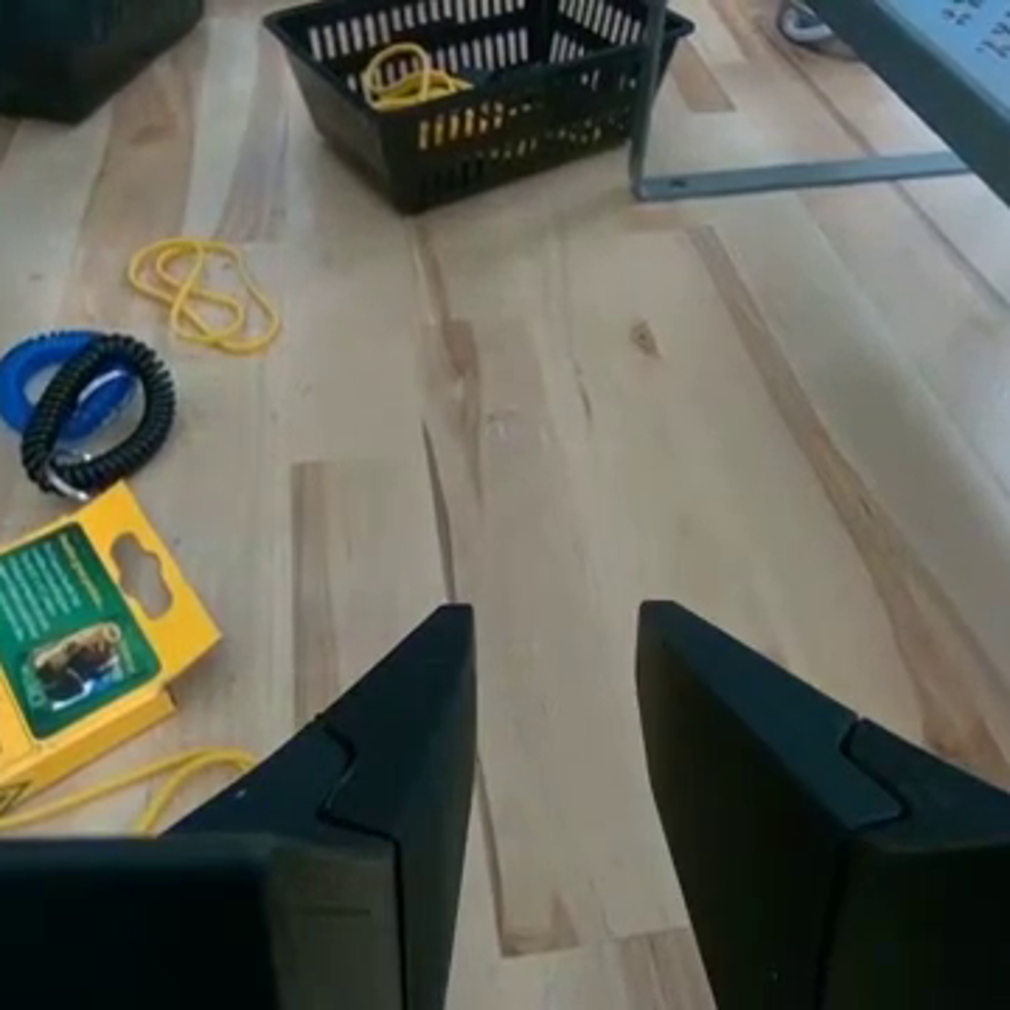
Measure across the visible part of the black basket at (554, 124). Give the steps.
Physical size ≈ 14.2 cm
Edges: (310, 106), (635, 106)
Apparent size = 635 - 310 = 325 px
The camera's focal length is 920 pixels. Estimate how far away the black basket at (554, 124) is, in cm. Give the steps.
Distance from the camera = focal length × physical size / apparent size = 920 × 14.2 / 325 = 40.2 cm
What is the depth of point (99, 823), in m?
0.22
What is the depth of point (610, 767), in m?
0.23
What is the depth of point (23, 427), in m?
0.30
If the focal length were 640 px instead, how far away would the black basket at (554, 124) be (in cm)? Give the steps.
Distance from the camera = focal length × physical size / apparent size = 640 × 14.2 / 325 = 28.0 cm
